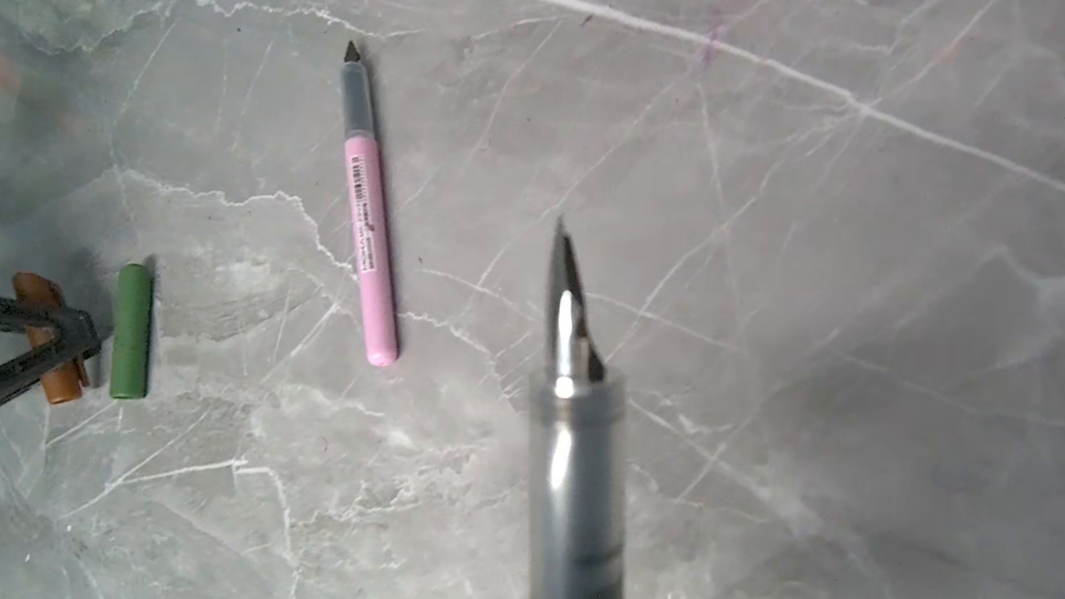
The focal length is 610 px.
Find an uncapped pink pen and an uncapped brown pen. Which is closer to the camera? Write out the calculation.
Uncapped pink pen: at (371, 247), depth ≈ 21.9 cm
Uncapped brown pen: at (575, 512), depth ≈ 6.4 cm
Depths: 6.4 < 21.9
Closer: uncapped brown pen
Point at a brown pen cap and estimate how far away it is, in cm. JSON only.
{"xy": [55, 381], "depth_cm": 28.6}
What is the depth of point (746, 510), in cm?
16.1
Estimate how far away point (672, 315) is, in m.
0.176
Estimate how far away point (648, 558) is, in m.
0.171
